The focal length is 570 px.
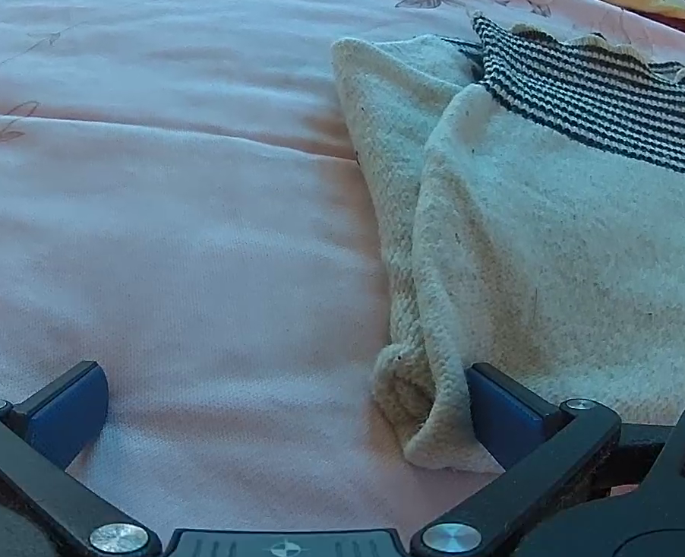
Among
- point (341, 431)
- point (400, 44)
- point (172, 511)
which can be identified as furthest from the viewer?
point (400, 44)

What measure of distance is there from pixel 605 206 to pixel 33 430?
0.621ft

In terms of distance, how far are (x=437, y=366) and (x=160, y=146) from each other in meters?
0.132

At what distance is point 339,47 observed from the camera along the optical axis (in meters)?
0.236

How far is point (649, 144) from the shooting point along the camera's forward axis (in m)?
0.243

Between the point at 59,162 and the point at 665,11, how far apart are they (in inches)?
54.68

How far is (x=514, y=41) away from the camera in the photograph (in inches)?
11.56

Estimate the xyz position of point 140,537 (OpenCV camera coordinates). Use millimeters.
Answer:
(-24, 33, 62)

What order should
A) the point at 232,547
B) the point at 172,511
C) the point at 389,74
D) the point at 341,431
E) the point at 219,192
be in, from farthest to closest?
the point at 389,74 → the point at 219,192 → the point at 341,431 → the point at 172,511 → the point at 232,547

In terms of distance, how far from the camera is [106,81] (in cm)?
23.1

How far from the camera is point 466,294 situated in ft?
0.517

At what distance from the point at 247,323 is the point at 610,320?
10.7 centimetres

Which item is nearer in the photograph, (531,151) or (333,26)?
(531,151)

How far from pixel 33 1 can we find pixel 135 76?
13.2 centimetres

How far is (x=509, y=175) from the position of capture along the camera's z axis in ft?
0.631

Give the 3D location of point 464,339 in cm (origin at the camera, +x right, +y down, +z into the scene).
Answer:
(3.3, 1.6, 14.9)

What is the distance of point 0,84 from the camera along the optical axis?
22.1 centimetres

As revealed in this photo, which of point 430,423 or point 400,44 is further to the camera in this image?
point 400,44

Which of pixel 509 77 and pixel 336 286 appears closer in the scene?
pixel 336 286

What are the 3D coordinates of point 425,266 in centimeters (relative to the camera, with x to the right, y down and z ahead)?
(2.3, -0.3, 16.0)

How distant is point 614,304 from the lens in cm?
16.2

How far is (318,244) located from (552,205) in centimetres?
8.1

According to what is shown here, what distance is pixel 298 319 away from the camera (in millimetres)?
159
